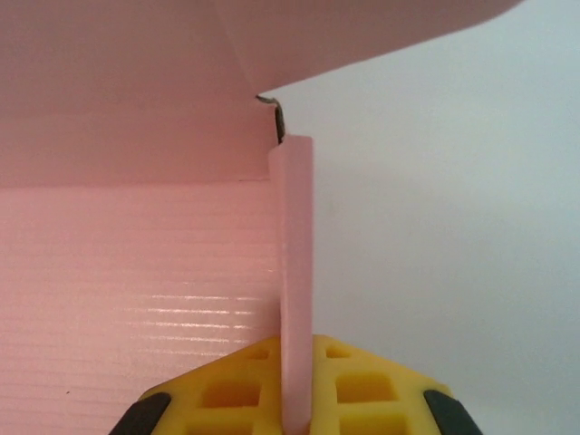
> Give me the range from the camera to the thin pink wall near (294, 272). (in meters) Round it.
Looks like 0.06 meters.
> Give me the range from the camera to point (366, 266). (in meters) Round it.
Looks like 0.17 meters.
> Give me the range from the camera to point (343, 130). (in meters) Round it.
Looks like 0.20 meters.
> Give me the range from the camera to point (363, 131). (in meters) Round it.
Looks like 0.20 meters.
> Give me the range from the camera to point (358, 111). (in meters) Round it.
Looks like 0.20 meters.
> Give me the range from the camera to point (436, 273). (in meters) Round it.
Looks like 0.17 meters.
